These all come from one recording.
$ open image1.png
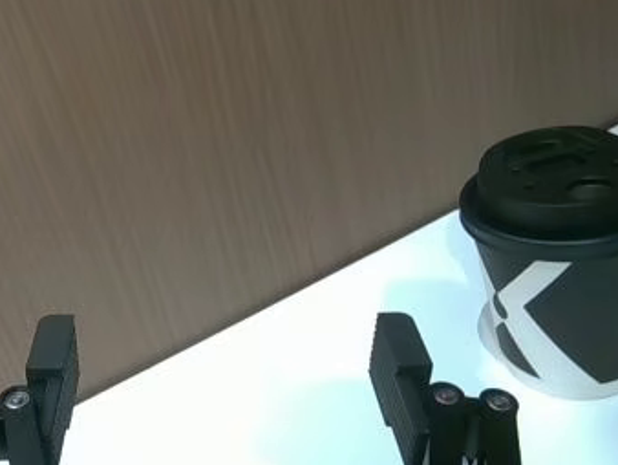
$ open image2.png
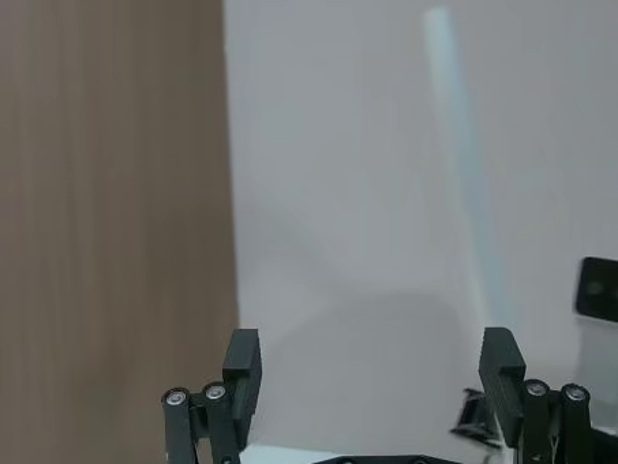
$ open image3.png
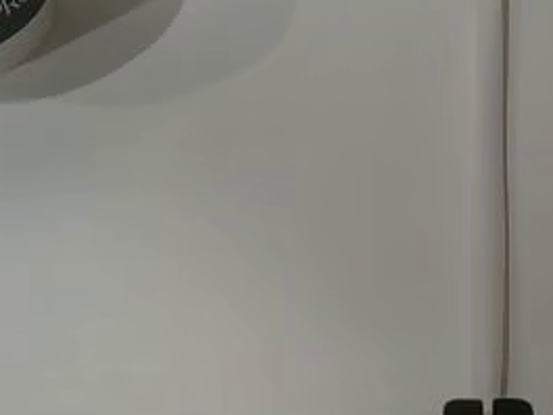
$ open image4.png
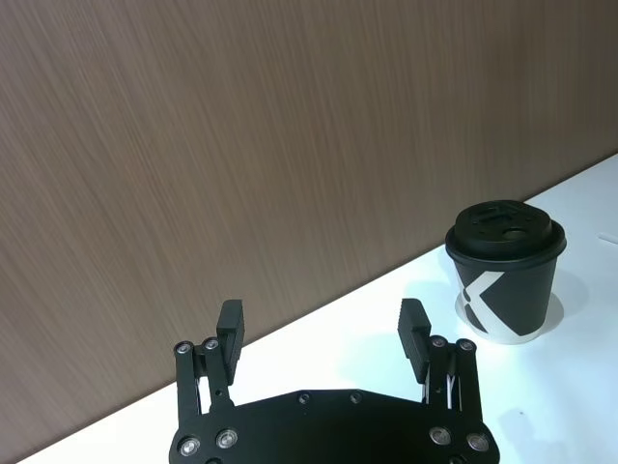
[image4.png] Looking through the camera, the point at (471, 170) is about 50.0 cm away.
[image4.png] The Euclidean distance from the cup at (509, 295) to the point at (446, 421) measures 22.1 cm.
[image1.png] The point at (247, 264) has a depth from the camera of 45.5 cm.
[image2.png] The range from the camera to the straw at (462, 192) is 70.8 cm.
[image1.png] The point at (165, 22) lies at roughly 37.1 cm from the camera.
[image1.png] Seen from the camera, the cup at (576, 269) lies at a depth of 31.0 cm.
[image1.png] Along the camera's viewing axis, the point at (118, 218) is 39.5 cm out.
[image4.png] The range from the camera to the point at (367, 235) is 45.8 cm.
